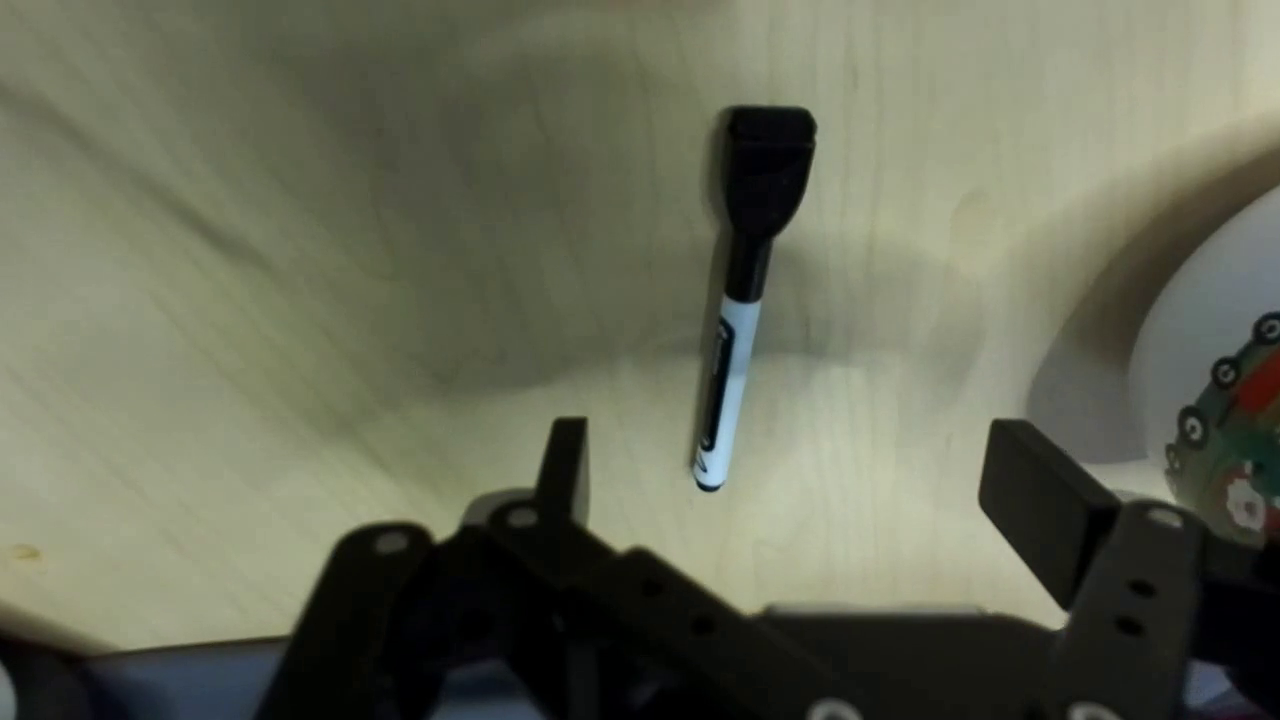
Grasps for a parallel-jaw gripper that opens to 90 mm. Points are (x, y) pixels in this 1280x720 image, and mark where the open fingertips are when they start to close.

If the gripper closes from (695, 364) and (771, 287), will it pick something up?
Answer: No

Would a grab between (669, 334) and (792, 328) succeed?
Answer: Yes

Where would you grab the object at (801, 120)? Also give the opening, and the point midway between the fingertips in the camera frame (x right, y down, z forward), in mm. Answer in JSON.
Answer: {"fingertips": [[674, 329], [788, 325]], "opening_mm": 32, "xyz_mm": [23, -10, 200]}

